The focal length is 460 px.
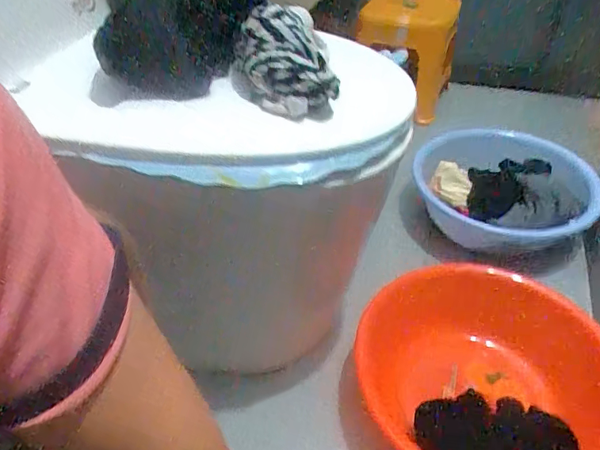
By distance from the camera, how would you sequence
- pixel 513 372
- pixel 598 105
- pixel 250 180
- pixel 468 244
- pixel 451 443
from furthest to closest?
pixel 598 105 → pixel 468 244 → pixel 513 372 → pixel 451 443 → pixel 250 180

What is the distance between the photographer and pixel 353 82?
78.4 cm

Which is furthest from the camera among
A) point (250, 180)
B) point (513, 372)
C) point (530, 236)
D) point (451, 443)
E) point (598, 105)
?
point (598, 105)

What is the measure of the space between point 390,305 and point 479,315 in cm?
13.7

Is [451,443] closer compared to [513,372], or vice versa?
[451,443]

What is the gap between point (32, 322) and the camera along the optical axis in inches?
7.69

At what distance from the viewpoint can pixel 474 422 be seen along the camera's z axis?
609 mm

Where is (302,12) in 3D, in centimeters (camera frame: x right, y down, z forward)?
(0.2, -23.1, 50.5)

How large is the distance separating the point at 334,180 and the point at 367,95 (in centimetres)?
39.1

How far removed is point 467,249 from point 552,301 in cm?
23.6

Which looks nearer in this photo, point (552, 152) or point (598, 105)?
point (552, 152)

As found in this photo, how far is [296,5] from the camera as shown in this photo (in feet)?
1.65

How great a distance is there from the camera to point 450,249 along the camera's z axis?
3.083ft

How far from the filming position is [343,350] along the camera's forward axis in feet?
2.45

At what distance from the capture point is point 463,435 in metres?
0.61

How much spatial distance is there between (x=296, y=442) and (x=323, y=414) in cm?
5.9

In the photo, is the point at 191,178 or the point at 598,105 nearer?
the point at 191,178

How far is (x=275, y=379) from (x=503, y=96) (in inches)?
40.95

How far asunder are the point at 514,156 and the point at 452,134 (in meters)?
0.14

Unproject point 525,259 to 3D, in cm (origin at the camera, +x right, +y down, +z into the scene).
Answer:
(43.5, 6.7, 90.5)

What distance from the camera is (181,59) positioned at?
0.50 metres

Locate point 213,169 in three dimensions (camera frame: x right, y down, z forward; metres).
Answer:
(-0.083, -0.054, 0.440)

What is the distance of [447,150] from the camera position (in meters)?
1.14
